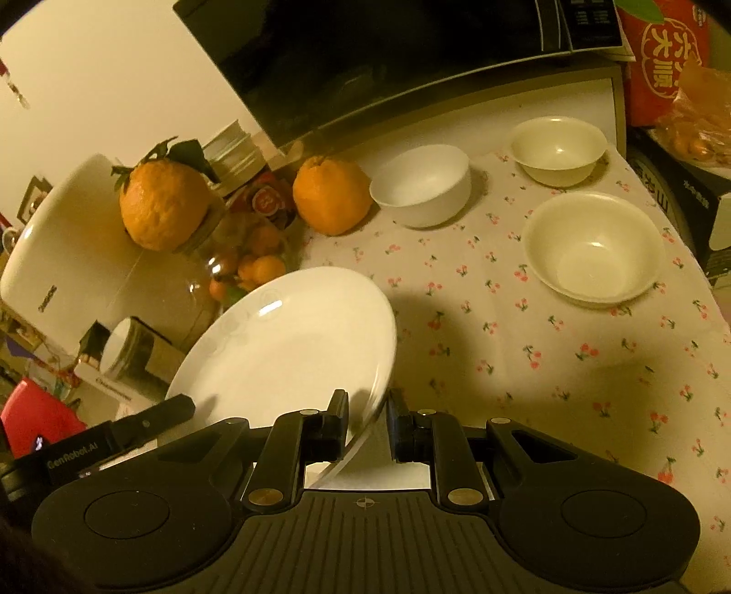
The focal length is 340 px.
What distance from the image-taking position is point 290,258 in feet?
1.296

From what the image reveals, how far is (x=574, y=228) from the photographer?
23.9cm

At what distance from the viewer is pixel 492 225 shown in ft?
1.004

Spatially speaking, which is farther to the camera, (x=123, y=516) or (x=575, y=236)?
(x=575, y=236)

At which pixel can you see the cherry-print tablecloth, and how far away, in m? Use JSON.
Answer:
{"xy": [571, 366], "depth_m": 0.203}

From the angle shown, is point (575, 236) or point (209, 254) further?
point (209, 254)

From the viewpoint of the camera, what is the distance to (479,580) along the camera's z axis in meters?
0.036

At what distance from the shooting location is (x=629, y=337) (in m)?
0.189

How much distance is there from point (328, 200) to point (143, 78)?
49.3cm

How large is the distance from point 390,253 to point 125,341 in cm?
28.7

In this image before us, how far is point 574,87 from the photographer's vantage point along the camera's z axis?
0.293m

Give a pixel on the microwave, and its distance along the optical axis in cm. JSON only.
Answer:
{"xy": [402, 60], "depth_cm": 26.9}

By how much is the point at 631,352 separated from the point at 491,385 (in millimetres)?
107

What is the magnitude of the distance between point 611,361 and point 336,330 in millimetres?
186

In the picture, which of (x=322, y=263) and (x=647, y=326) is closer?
(x=647, y=326)

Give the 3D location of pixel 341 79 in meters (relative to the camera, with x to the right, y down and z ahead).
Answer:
(-0.025, -0.243, 0.291)

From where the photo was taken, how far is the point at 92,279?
0.286 m

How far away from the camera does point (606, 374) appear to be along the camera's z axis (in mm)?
186

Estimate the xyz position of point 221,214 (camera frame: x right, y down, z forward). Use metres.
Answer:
(-0.154, -0.107, 0.330)
